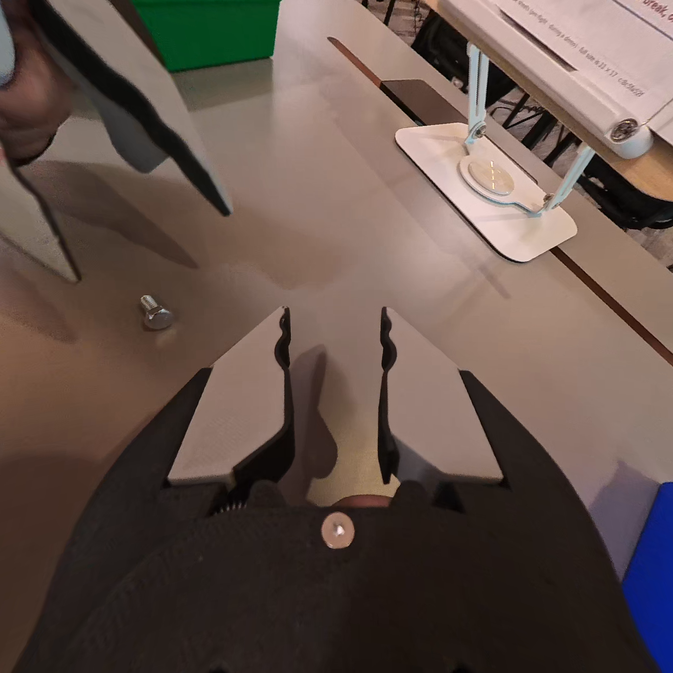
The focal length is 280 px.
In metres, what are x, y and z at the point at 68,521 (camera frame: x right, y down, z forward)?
(-0.119, 0.082, 0.126)

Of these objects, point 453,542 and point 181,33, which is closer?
point 453,542

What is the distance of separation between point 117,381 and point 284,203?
187 mm

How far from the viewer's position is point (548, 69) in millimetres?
192

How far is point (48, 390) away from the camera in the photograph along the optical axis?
5.73 inches

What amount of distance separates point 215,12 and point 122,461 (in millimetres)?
413

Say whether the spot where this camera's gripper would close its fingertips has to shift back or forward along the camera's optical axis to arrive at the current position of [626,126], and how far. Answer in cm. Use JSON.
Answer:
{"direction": "forward", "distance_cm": 2.5}

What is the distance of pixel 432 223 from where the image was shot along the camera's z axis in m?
0.293

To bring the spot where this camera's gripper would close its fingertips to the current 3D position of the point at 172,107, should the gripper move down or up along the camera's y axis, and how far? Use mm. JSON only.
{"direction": "up", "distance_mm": 92}

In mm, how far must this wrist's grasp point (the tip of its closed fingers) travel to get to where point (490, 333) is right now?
162

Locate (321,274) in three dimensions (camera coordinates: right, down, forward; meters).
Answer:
(-0.012, -0.050, 0.226)

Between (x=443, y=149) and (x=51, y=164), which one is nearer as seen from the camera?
(x=51, y=164)

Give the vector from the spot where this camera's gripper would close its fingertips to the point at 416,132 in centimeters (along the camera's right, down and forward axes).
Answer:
(10.3, -24.8, 21.0)

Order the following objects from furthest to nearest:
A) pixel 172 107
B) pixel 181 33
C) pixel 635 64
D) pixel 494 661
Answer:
pixel 181 33
pixel 635 64
pixel 172 107
pixel 494 661

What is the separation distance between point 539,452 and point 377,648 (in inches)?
2.12

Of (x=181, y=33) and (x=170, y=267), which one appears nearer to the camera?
(x=170, y=267)

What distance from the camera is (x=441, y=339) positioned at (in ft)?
0.745

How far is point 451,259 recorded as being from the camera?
0.900 feet

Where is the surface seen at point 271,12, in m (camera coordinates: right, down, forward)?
(-0.073, -0.365, 0.318)

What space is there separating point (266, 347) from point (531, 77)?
0.892 feet

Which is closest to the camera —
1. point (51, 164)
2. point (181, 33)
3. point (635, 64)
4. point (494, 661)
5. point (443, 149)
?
point (494, 661)

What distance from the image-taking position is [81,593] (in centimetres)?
4.5

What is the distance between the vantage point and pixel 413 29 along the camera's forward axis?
9.167ft

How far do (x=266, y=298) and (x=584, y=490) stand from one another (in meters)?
0.262

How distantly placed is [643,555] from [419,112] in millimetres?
514

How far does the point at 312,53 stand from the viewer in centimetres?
39.7

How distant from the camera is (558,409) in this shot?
225 millimetres
